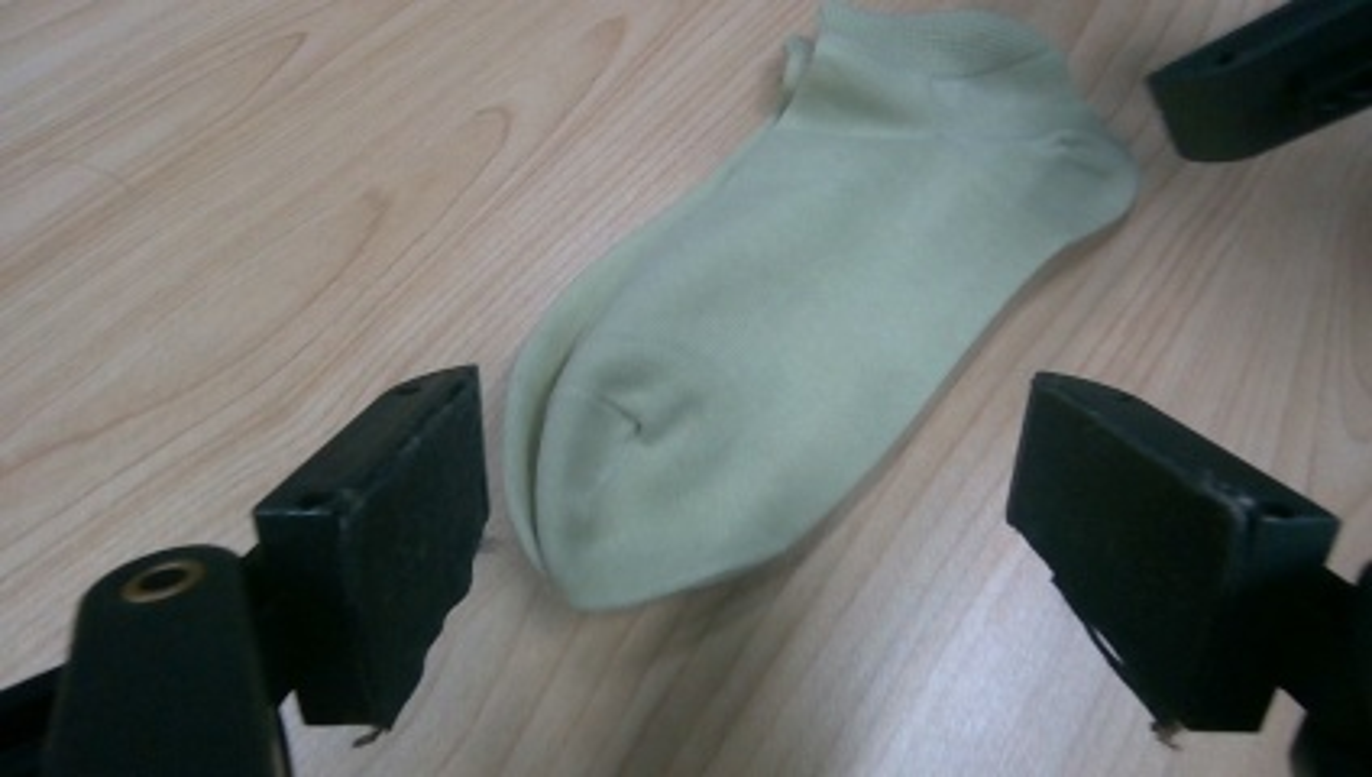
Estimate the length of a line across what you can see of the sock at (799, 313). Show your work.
Actual size ~ 7.9 cm
Edges: (685, 201), (909, 420)
Apparent size = sqrt((909 - 685)**2 + (420 - 201)**2) = 313 px
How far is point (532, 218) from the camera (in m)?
0.178
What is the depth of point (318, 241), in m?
0.172
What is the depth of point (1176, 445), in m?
0.074
